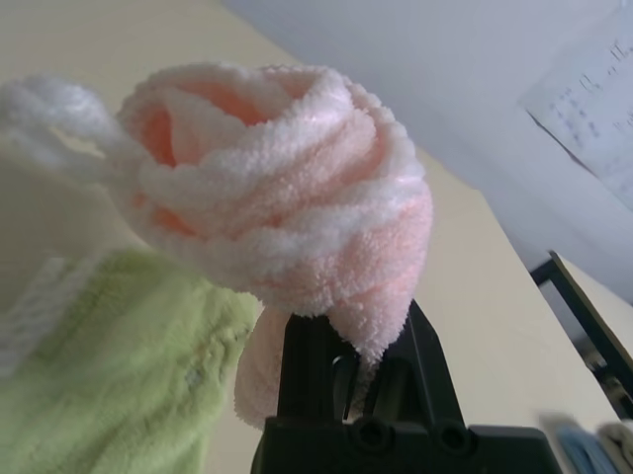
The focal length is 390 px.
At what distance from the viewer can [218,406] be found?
210mm
